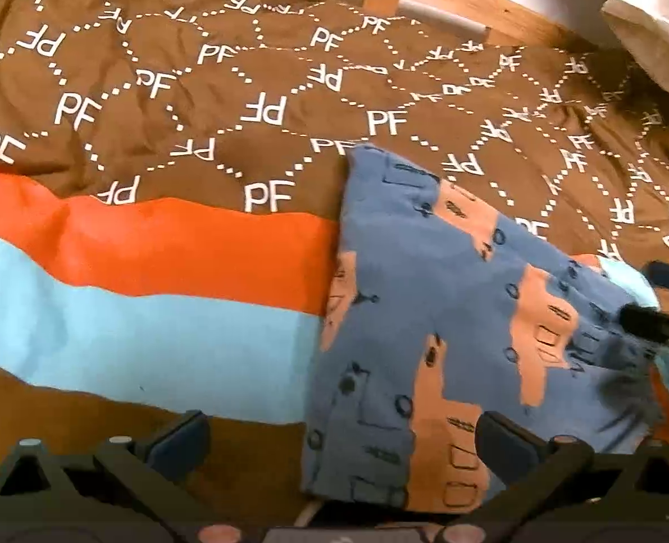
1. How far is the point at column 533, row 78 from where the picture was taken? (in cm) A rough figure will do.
Looks like 48 centimeters.
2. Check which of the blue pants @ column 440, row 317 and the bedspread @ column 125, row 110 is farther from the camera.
the bedspread
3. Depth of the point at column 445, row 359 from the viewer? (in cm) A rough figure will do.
Around 18 centimeters.
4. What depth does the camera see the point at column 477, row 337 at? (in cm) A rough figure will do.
Roughly 20 centimeters.
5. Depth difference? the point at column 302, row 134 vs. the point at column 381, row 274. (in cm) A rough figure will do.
Around 12 centimeters, I think.
